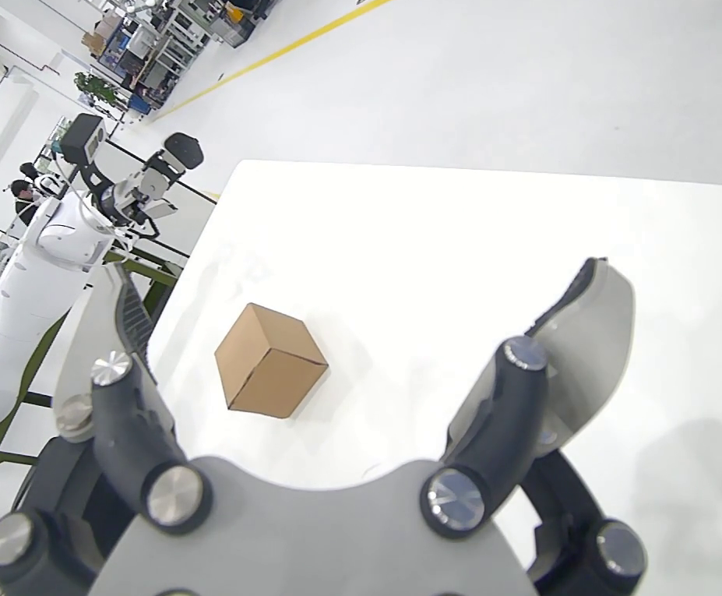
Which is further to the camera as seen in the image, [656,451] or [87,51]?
[87,51]

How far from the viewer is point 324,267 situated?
19.08 inches

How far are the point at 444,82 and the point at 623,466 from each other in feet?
4.97

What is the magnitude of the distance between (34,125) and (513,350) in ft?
24.04

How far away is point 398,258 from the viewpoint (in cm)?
40.3

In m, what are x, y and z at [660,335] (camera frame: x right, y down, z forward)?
(0.184, 0.023, 0.236)

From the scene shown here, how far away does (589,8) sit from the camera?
1.04m

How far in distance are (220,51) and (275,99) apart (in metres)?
2.44

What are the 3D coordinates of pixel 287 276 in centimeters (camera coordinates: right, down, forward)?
(-10.9, -3.4, 53.7)

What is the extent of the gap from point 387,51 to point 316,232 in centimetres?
170.5

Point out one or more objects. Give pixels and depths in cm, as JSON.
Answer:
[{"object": "bench", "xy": [469, 220], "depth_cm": 35.5}, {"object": "carton", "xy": [269, 369], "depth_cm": 38.7}]

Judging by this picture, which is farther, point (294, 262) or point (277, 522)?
point (294, 262)

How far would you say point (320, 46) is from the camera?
7.559 ft

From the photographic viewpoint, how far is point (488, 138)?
1159 millimetres

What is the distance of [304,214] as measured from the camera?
55.8cm

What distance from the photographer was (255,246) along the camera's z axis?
0.62m

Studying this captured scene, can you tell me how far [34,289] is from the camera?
49.5 centimetres

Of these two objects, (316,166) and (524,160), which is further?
(524,160)
